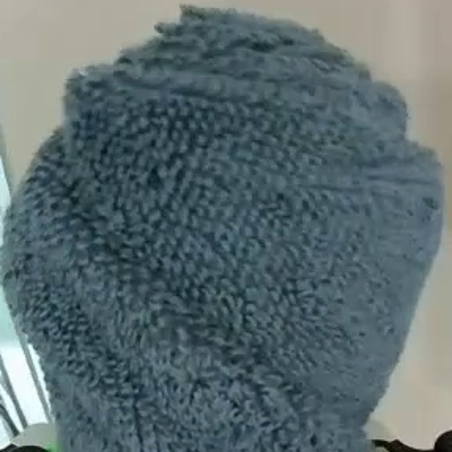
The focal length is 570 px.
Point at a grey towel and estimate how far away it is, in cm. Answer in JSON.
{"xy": [222, 331], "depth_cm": 8.3}
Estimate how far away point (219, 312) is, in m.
0.083
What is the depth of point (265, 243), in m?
0.082
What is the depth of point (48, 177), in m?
0.086
